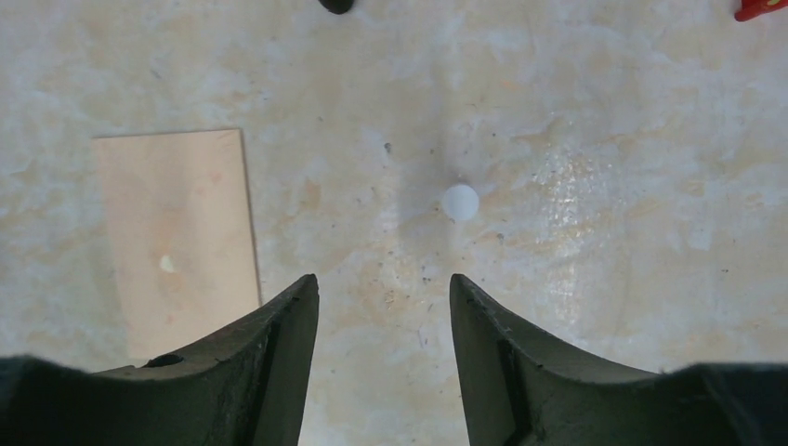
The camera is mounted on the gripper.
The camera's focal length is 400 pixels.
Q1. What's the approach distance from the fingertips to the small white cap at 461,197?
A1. About 7.1 centimeters.

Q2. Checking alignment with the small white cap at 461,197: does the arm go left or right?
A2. Right.

